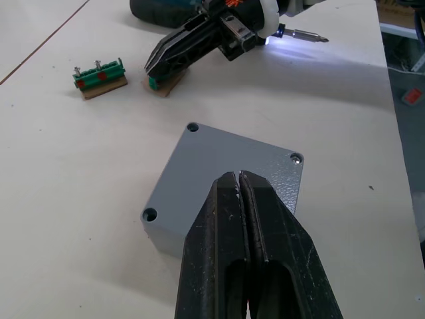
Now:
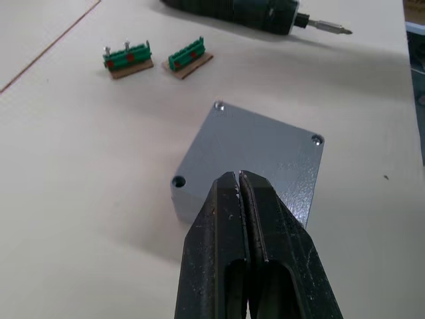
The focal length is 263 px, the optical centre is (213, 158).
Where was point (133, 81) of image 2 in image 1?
[106, 100]
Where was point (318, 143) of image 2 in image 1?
[298, 162]
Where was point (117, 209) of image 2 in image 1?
[90, 241]
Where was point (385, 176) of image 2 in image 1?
[370, 186]
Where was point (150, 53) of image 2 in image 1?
[123, 70]
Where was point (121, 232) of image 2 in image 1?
[94, 266]
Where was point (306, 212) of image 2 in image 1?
hidden
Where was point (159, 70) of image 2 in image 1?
[134, 87]
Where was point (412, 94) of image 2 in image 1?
[390, 100]
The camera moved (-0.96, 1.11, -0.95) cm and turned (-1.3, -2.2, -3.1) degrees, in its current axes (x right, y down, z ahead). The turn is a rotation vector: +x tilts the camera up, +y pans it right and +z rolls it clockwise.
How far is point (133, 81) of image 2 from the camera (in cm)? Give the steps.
Match in image 1: (106, 100)
Lens distortion: small
With the camera's turn undone = (106, 100) rotated by (1.3, 2.2, 3.1) degrees = (120, 89)
Parallax in x = 120 - 133 = -13 px
Pixels from centre = 120 - 213 = -93 px
Depth = (focal length · move right - pixels from centre · move ahead) / parallax = (263 · (-0.96) - (-93) · (-0.95)) / (-13) = (-252.48 - 88.35) / (-13) = -340.83 / (-13) = 26.2 cm
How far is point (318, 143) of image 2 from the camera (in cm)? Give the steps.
Match in image 1: (298, 162)
Lens distortion: small
With the camera's turn undone = (298, 162) rotated by (1.3, 2.2, 3.1) degrees = (309, 161)
Parallax in y = 161 - 143 = 18 px
Pixels from centre = 161 - 158 = 3 px
Depth = (focal length · move down - pixels from centre · move ahead) / parallax = (263 · 1.11 - 3 · (-0.95)) / 18 = (291.93 - (-2.85)) / 18 = 294.78 / 18 = 16.4 cm
